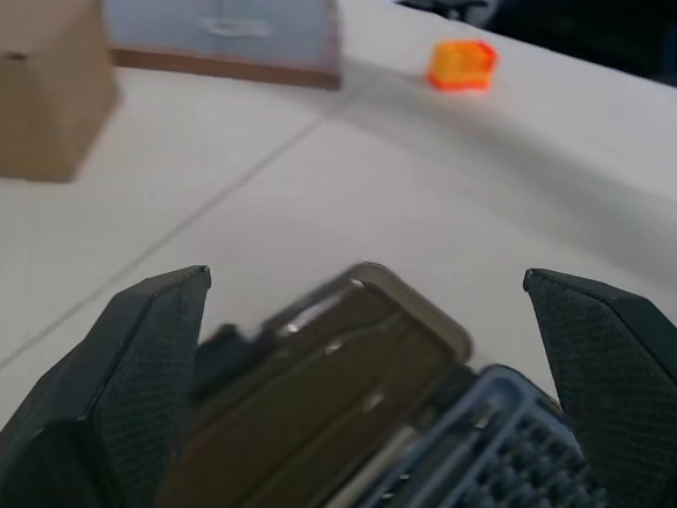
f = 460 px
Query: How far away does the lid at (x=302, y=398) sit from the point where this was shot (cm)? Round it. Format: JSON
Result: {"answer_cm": 21}
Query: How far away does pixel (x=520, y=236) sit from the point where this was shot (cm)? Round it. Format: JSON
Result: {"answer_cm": 32}
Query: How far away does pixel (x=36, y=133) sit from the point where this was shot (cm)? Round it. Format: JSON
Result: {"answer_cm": 29}
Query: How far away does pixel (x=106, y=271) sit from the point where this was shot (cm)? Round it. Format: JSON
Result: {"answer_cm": 26}
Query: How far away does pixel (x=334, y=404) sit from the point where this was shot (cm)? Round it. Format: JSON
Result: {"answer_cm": 21}
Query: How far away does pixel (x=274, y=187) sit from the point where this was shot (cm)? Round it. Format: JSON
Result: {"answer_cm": 33}
